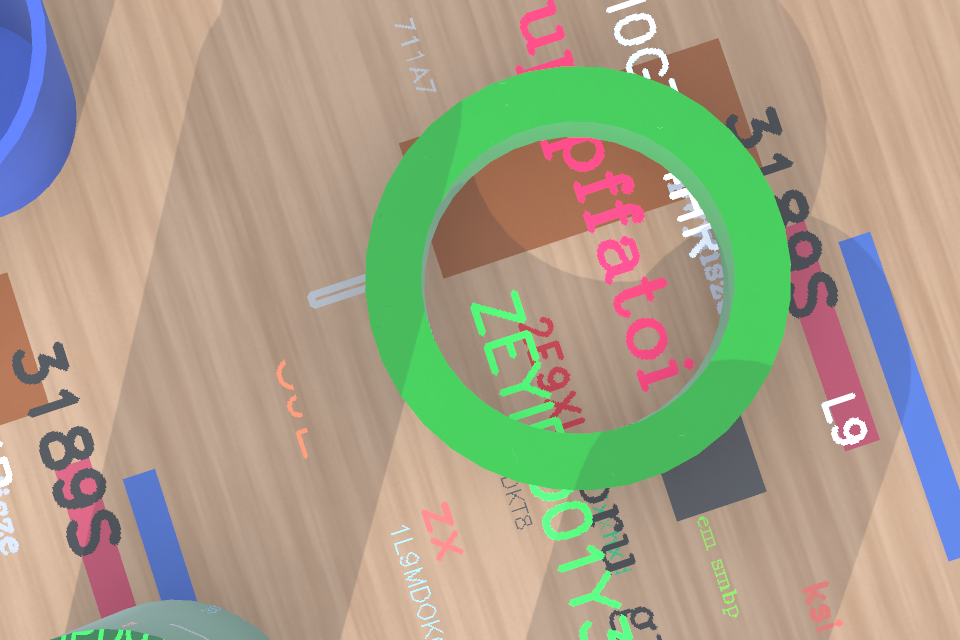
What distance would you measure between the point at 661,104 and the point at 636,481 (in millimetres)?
92

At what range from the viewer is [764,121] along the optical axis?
0.526 m

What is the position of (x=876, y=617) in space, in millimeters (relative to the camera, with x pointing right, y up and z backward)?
(99, -75, -517)

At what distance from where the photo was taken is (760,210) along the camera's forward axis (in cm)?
50.0

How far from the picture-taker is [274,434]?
521mm

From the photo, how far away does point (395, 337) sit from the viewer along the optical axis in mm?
498

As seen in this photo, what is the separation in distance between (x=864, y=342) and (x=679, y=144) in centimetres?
7.2

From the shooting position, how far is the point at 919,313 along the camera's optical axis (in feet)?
1.712

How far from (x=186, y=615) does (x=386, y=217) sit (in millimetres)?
106

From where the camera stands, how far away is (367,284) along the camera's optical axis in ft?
1.637

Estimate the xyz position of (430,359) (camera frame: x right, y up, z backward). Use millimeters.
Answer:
(-12, -10, -498)

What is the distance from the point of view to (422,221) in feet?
1.641

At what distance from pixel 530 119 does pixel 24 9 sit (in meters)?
0.123

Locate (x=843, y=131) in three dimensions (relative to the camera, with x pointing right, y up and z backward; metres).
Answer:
(0.093, 0.048, -0.525)

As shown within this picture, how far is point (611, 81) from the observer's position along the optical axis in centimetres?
50.2

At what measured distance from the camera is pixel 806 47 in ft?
1.728

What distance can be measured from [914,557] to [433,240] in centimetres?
14.5
